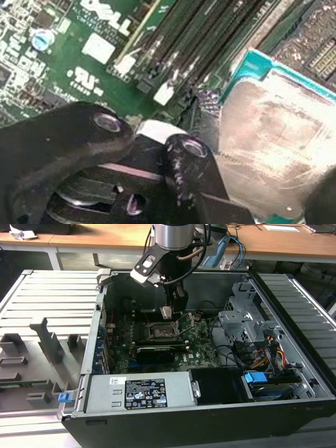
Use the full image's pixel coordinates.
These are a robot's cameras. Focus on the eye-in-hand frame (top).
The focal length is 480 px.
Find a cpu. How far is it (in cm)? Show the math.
Location: (283, 143)
Opposite edges: (221, 110), (326, 172)
Apparent size = √((326 − 221)² + (172 − 110)²) = 122 px
Real size ≈ 3.9 cm
Distance from the camera = focal length × real size ÷ apparent size = 480 × 3.9 ÷ 122 = 15.3 cm
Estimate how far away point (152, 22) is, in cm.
21.1
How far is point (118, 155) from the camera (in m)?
0.103
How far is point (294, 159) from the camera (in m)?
0.147
